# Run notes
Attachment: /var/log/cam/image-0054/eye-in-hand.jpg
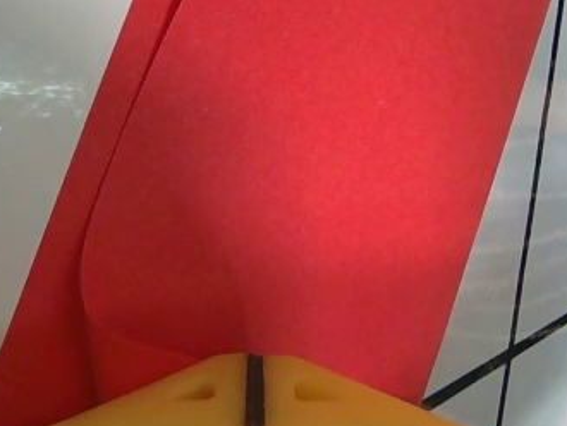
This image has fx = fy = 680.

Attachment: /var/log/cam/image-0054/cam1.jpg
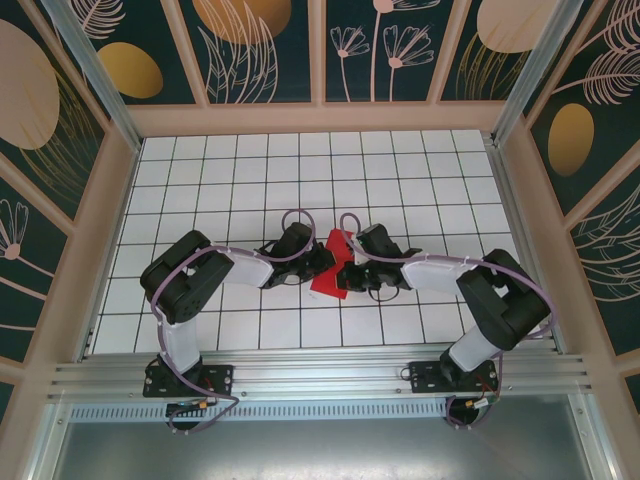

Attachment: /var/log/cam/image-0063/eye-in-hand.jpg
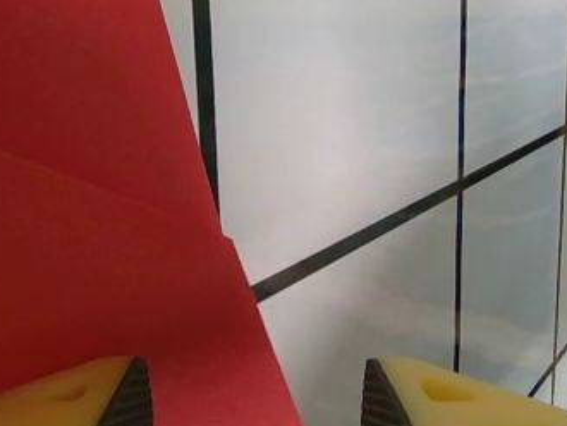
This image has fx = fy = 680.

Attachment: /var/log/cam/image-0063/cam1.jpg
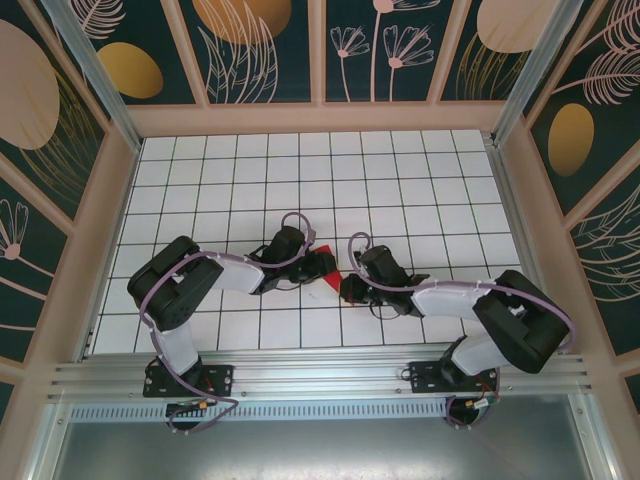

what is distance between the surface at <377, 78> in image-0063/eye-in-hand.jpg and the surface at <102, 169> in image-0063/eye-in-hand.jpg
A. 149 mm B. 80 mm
B
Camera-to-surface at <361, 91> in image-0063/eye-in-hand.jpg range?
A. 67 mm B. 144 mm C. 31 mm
B
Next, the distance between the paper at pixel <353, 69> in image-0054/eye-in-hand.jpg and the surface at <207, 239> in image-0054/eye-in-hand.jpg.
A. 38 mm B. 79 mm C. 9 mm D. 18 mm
A
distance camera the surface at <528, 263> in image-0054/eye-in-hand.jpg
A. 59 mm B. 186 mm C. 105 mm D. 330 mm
B
